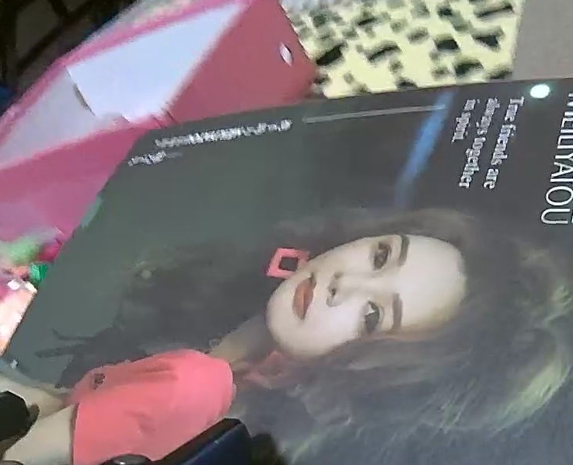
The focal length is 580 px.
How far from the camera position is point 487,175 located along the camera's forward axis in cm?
15.2

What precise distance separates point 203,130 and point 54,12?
2252mm

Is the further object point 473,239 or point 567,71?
point 567,71

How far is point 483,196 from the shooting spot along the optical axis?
0.148m

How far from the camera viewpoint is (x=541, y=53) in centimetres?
42.7

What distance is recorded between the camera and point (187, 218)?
8.38 inches

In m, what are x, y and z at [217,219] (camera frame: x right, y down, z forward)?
(-0.024, -0.005, 0.202)

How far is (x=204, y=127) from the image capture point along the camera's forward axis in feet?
0.829

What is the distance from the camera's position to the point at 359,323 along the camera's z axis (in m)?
0.142

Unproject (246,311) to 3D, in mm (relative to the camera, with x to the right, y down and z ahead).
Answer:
(-12, 22, 167)

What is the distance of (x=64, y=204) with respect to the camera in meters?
0.442

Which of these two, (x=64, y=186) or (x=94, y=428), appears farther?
(x=64, y=186)

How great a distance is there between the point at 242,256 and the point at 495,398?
0.312 ft

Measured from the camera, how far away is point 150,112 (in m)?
0.628

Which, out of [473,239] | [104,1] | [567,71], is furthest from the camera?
[104,1]

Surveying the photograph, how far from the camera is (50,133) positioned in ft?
1.981

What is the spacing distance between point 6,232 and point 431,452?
1.618 ft

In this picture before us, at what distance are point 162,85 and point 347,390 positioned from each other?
523 millimetres

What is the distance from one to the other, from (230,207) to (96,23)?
236.4cm

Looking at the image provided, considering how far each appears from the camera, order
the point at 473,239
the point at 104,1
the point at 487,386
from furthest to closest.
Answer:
the point at 104,1
the point at 473,239
the point at 487,386

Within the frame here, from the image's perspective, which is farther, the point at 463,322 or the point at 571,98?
the point at 571,98

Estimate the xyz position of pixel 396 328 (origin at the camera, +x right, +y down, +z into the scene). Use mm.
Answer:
(26, 23, 136)

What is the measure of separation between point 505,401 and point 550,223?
0.048 m
